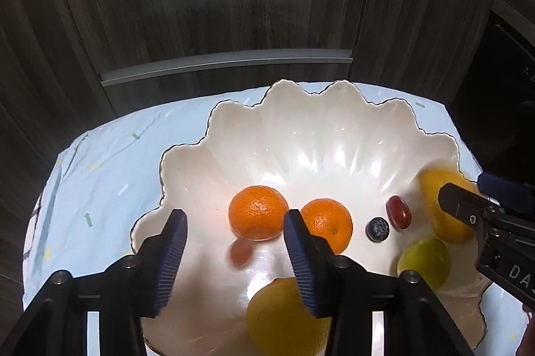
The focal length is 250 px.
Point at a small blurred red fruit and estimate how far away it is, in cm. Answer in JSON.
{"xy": [240, 250], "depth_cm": 18.6}
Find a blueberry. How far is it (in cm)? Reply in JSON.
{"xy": [378, 228], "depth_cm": 17.5}
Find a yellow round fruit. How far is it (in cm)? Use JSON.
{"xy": [284, 321], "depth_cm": 11.1}
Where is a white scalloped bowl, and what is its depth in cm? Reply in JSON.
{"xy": [318, 129], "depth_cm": 22.0}
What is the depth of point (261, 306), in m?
0.12
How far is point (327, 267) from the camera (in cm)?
7.3
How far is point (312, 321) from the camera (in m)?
0.11
